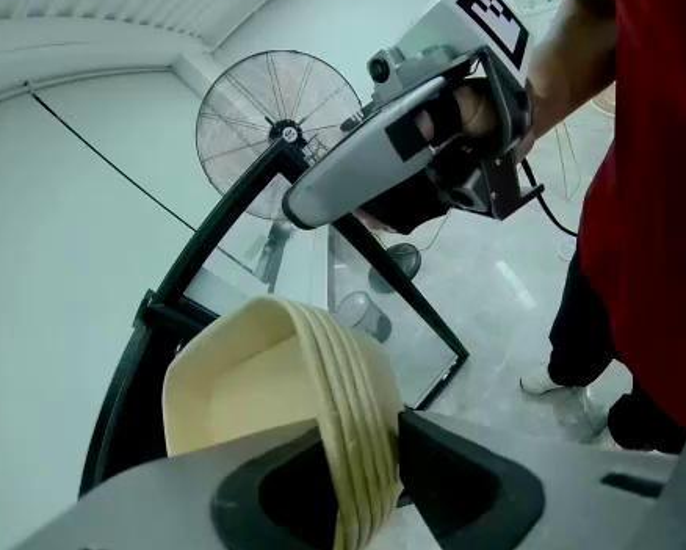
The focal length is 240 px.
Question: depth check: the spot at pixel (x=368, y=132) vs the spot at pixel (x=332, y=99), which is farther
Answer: the spot at pixel (x=332, y=99)

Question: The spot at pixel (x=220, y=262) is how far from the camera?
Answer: around 442mm

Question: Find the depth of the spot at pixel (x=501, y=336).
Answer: around 893mm

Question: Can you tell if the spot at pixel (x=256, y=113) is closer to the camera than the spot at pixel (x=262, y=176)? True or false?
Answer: false

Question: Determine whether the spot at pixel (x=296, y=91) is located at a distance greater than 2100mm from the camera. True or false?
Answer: false

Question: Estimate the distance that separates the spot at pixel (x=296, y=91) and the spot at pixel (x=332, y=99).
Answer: around 186mm

